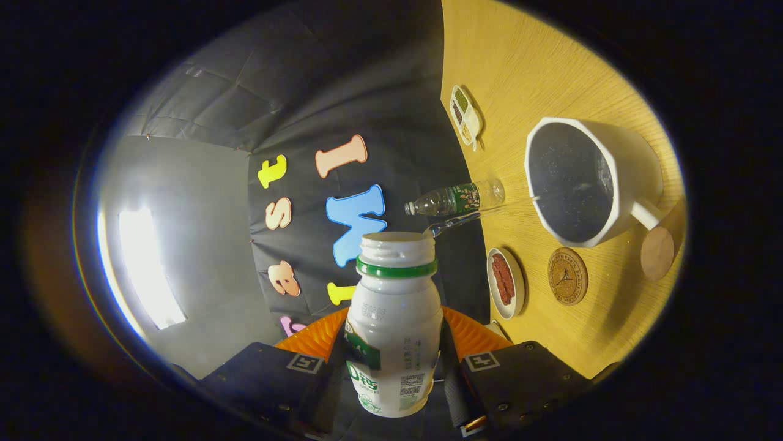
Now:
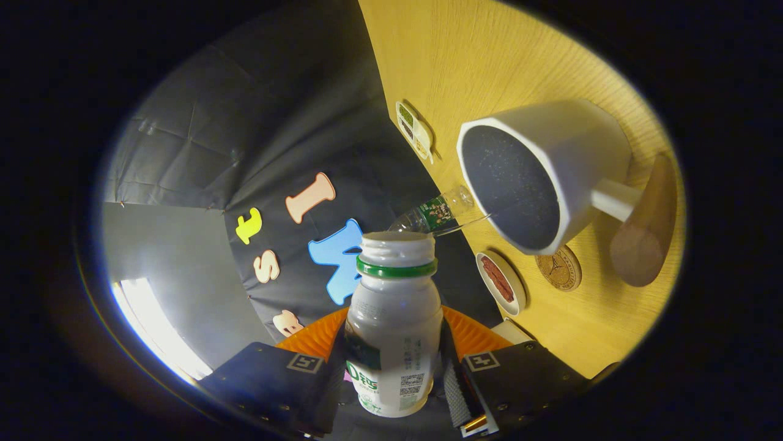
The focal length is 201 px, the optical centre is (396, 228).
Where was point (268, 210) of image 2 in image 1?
[295, 159]
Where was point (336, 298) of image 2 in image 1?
[339, 259]
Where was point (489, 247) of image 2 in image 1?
[504, 245]
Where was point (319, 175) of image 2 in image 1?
[355, 137]
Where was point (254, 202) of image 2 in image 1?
[283, 149]
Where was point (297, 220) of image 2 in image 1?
[322, 175]
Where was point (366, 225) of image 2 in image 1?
[389, 193]
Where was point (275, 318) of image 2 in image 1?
[271, 268]
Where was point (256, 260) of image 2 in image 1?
[270, 205]
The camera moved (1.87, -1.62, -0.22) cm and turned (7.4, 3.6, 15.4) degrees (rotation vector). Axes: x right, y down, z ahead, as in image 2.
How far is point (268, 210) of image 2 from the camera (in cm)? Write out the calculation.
Same point in image 1: (295, 159)
Lens distortion: too large to triangulate
Estimated depth: about 98.7 cm
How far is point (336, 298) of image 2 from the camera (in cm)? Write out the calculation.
Same point in image 1: (339, 259)
Lens distortion: too large to triangulate
Estimated depth: about 83.6 cm
